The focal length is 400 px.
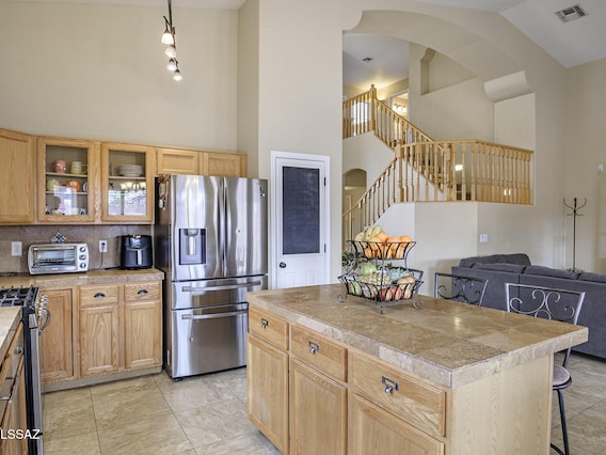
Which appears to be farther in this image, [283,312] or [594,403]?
[594,403]

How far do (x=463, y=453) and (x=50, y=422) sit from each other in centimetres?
278

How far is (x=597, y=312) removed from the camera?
3883mm

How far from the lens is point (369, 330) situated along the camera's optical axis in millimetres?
1705

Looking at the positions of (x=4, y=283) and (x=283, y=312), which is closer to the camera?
(x=283, y=312)

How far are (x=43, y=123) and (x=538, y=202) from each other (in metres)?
7.44

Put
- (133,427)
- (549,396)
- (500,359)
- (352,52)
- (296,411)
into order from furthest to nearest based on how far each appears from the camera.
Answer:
(352,52)
(133,427)
(296,411)
(549,396)
(500,359)

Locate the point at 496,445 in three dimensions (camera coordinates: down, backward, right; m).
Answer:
(0.79, -1.48, 0.70)

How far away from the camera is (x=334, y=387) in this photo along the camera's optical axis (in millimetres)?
1815

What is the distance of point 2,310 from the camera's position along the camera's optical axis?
6.97ft

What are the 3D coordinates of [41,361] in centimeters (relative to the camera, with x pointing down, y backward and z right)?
(108, -315, -211)

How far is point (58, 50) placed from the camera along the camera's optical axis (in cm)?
381

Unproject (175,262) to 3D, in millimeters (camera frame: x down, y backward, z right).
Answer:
(308, -3516, -1131)

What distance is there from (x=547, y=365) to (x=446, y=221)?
5.15 m

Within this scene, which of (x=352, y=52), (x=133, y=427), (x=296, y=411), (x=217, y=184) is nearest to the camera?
(x=296, y=411)

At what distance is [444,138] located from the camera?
29.2 feet

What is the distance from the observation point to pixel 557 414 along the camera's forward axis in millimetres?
3016

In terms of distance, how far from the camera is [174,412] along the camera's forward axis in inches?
116

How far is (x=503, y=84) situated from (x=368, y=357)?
680 centimetres

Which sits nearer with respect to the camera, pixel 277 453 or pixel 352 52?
pixel 277 453

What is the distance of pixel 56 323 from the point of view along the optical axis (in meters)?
3.21

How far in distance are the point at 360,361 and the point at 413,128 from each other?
23.0 ft

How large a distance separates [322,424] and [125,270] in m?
2.67
